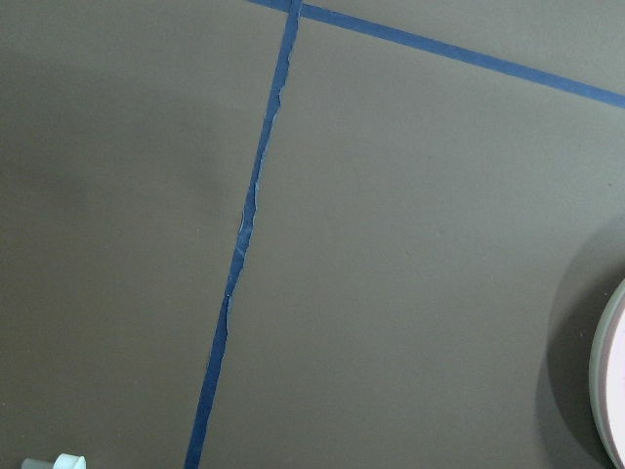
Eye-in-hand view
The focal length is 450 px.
Work out how far the spot at pixel (480,165) is from the camera's viewpoint. In inches, please. Leave out the unit. -> 13.6
Work out how far the spot at pixel (379,299) is from the camera's viewpoint. In inches, please. Leave out the unit. -> 13.3
Work out how far the spot at pixel (575,304) is from the camera's viewpoint. In inches, please. Leave out the unit. -> 14.0
Work out how far the spot at pixel (273,198) is from the camera's viewpoint. In inches, please. Leave out the unit. -> 13.0
Work out how far the spot at pixel (571,238) is from the camera's viewpoint. In inches, please. Leave out the unit. -> 14.0
Work out how far the spot at pixel (157,179) is from the camera's viewpoint. In inches, please. Leave out the unit. -> 12.6
Report the depth value at the spot at pixel (200,58). In inches, please. Leave out the unit. -> 12.7
How far apart are the spot at pixel (571,238) and the spot at pixel (575,304) in real space, point to point? In inches, please. Leave out the unit. -> 2.0
